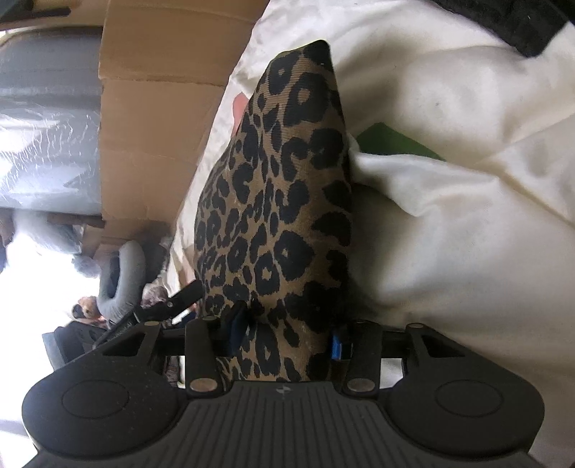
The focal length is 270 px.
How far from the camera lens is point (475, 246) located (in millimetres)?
72

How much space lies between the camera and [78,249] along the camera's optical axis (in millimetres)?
643

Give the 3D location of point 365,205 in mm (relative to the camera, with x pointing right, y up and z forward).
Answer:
(38, 18, 121)

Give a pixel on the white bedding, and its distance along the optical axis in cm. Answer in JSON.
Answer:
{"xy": [449, 216], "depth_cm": 8.2}

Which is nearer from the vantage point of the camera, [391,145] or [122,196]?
[391,145]

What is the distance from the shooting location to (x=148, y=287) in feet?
2.07

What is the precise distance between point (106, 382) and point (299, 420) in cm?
4.7

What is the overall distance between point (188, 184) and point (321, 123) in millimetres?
552

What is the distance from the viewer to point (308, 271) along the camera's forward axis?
0.285 ft

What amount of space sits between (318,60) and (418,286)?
0.10 meters

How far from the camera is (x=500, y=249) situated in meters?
0.06

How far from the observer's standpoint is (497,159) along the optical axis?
6.6 centimetres

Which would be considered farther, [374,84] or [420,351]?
[374,84]

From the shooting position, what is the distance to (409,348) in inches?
2.86

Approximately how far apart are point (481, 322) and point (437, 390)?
0.04 m

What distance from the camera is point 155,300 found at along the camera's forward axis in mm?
594

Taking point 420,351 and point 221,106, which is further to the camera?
point 221,106

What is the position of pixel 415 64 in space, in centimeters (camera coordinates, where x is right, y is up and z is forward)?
(6.1, 8.4, 9.2)
